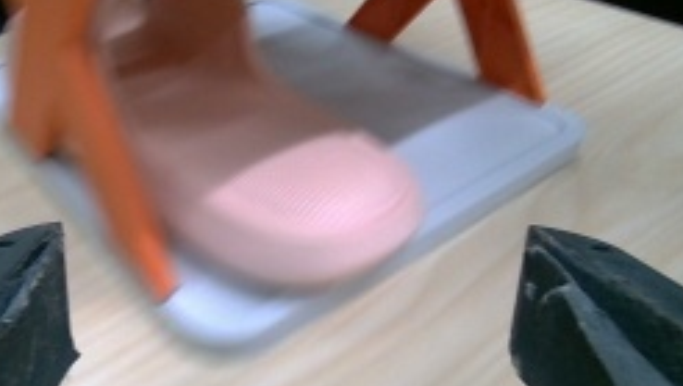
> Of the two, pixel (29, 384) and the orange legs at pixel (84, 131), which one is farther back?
The orange legs at pixel (84, 131) is further.
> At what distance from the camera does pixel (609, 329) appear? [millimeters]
Looks like 83 millimeters.
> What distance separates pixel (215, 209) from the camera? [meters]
0.205 meters, roughly.
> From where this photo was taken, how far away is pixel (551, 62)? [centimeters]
About 43.8 centimeters from the camera.
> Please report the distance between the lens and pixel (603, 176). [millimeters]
It's 324 millimeters away.
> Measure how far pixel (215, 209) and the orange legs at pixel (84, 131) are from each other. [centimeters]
About 5.3 centimeters apart.
